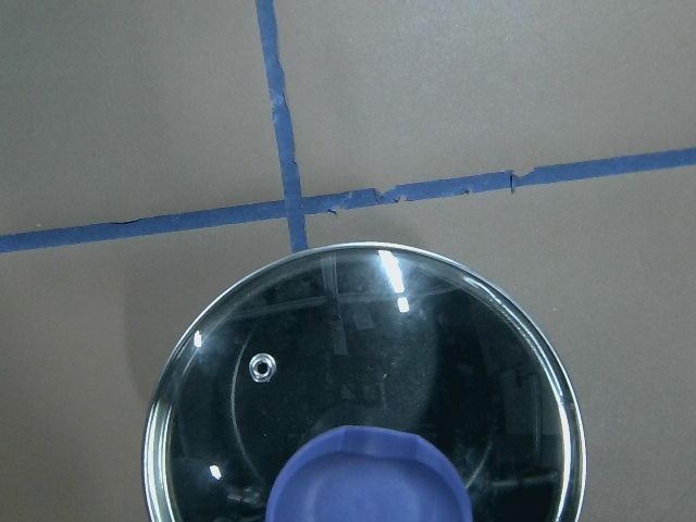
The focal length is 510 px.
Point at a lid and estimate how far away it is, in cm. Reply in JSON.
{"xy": [363, 334], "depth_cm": 21.9}
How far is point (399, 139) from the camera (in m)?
0.290
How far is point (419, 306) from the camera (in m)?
0.218
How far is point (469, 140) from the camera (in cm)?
29.0
